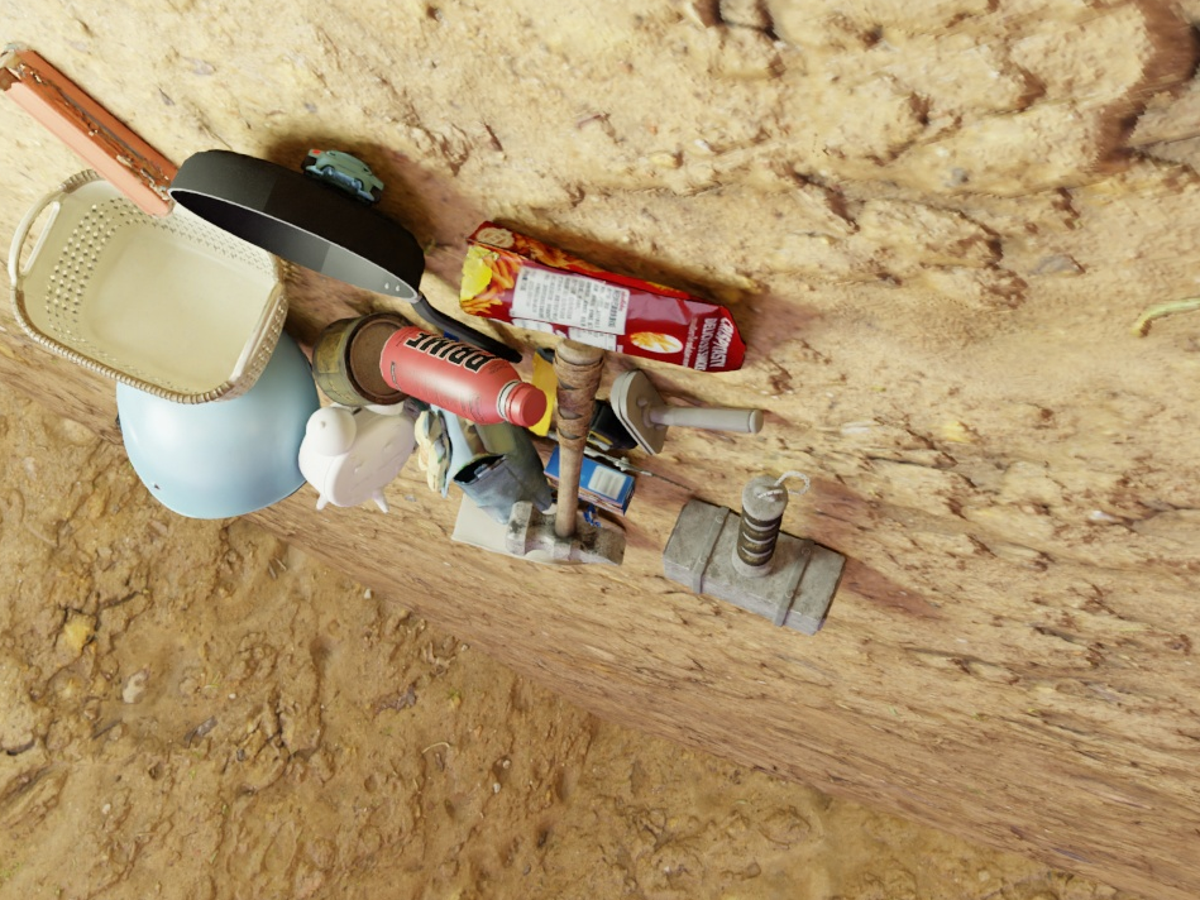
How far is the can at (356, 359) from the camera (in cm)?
113.3
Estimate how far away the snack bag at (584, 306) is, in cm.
83.6
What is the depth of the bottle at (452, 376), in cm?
103.9
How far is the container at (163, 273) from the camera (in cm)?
110.5
